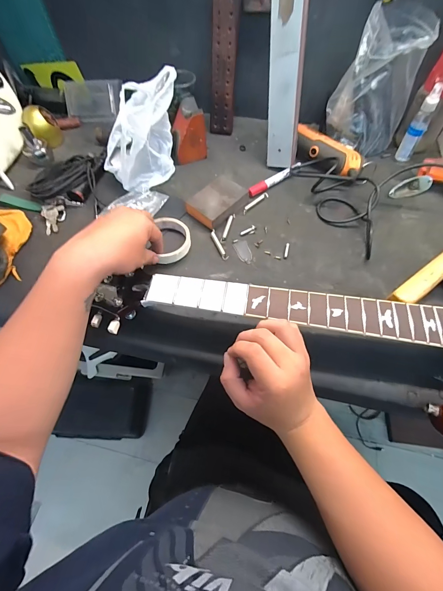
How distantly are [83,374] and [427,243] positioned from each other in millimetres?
961

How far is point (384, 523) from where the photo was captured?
11.65 inches

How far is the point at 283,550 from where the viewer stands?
30.0 cm

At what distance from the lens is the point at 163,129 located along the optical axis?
54.2cm

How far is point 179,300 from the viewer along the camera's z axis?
0.378m

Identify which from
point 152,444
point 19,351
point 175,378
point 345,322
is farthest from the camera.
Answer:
point 175,378

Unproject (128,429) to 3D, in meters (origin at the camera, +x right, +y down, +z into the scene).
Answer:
(-0.308, 0.443, 0.943)

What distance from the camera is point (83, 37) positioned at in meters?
0.646

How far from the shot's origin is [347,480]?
12.62 inches

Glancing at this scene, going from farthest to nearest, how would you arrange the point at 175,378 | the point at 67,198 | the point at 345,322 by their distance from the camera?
the point at 175,378
the point at 67,198
the point at 345,322

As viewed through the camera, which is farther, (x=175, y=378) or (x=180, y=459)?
(x=175, y=378)

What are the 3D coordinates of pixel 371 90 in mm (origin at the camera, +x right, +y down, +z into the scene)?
(279, -381, 529)

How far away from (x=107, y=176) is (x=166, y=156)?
12.9 centimetres

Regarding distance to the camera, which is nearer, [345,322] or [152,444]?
[345,322]

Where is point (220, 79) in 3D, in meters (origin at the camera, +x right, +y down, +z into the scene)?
(-0.002, -0.437, 0.576)

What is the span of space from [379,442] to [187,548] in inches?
38.88

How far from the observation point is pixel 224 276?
47.0 cm

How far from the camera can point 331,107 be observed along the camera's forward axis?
56.4cm

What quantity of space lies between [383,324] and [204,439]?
0.392m

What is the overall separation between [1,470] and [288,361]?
0.297m

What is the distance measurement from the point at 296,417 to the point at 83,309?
0.282 m

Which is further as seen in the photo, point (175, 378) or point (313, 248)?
point (175, 378)

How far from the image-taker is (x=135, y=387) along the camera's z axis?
971 mm
